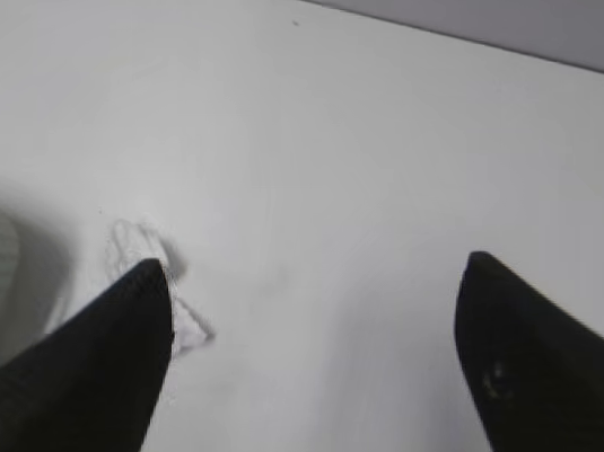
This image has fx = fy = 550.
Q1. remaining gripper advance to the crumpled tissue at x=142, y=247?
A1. 21.8 centimeters

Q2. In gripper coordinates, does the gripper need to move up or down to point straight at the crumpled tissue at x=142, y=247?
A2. Down

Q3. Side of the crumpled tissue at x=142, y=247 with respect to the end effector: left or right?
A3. Left

